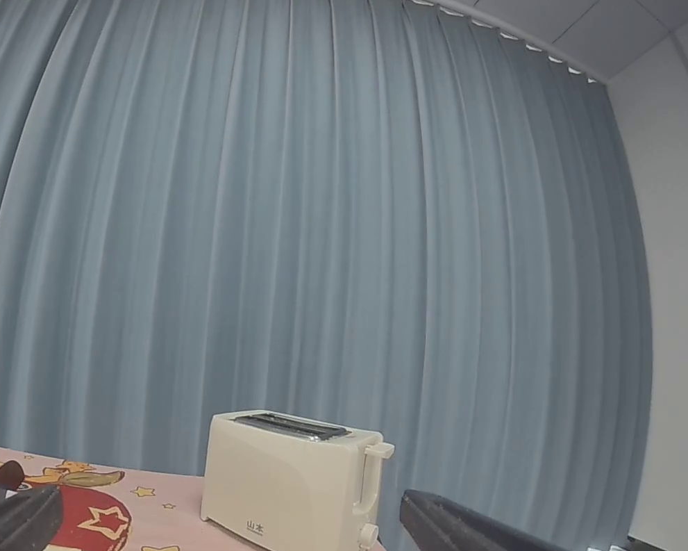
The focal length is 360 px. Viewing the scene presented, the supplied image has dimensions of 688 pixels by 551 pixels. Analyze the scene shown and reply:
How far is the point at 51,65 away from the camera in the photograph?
1.042m

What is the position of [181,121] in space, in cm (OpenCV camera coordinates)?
(-56.5, -58.5, 119.9)

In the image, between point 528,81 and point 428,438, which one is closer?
point 428,438

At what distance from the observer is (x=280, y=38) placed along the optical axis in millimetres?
1423

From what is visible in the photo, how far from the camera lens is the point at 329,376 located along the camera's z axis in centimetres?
118.1

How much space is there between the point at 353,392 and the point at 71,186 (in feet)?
3.999

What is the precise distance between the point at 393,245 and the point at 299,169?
434 mm

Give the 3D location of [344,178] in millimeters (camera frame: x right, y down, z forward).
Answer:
(8, -355, 1339)

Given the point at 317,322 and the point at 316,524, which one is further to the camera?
the point at 317,322

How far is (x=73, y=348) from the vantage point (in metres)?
0.944

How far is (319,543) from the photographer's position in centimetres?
33.8

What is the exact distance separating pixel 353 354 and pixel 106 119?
4.110ft

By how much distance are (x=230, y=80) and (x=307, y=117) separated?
1.112ft

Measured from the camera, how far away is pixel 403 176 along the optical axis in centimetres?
143.5

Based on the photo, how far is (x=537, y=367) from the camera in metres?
1.481

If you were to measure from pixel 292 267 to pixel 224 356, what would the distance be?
1.225 feet

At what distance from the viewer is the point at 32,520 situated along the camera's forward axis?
0.168 feet

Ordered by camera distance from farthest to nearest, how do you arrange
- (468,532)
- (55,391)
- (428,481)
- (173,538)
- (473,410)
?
(473,410)
(428,481)
(55,391)
(173,538)
(468,532)

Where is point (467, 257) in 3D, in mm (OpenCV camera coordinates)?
(488, -74, 1457)

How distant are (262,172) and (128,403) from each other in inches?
35.83

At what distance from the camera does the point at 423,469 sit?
1231mm

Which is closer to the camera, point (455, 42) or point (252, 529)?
point (252, 529)

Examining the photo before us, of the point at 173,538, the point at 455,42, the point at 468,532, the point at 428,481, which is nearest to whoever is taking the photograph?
the point at 468,532
